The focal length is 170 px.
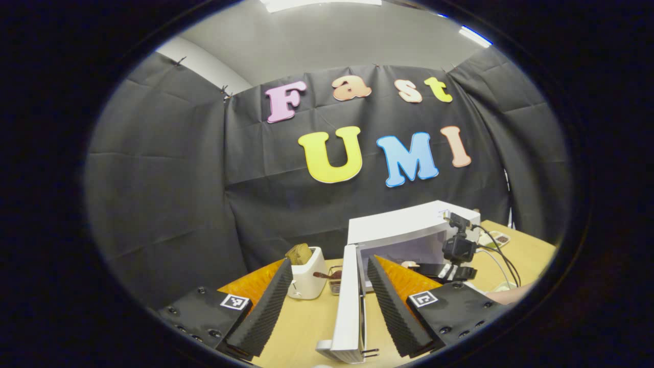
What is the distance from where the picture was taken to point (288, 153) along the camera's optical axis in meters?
0.877

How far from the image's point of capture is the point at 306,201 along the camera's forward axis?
0.835 m

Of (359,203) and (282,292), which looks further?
(359,203)

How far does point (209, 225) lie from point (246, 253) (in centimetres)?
31.7

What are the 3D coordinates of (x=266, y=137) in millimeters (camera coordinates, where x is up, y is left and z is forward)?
(339, 361, 902)

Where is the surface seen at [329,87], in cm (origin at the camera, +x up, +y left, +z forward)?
(76.6, -2.6, 92.5)

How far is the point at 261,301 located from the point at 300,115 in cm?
103.2

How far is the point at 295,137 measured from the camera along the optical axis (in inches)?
35.13

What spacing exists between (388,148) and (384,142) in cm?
4.2

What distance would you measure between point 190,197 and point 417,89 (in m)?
1.620

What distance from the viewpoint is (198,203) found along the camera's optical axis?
2.035 ft

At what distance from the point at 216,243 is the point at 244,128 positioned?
2.649 ft

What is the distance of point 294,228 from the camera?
82.1cm

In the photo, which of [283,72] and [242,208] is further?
[283,72]

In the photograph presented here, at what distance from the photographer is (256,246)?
0.823 metres

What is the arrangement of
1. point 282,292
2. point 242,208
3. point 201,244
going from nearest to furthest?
point 282,292 < point 201,244 < point 242,208

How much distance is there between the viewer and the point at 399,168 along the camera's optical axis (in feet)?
2.765

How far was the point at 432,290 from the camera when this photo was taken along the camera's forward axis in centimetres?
6.4

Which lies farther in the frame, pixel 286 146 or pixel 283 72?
pixel 283 72

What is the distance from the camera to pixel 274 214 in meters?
0.829

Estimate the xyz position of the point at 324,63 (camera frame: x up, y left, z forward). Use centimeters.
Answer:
(195.9, 1.9, 167.0)

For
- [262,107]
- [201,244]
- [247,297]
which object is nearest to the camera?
[247,297]

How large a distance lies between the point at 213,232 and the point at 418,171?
1.175m
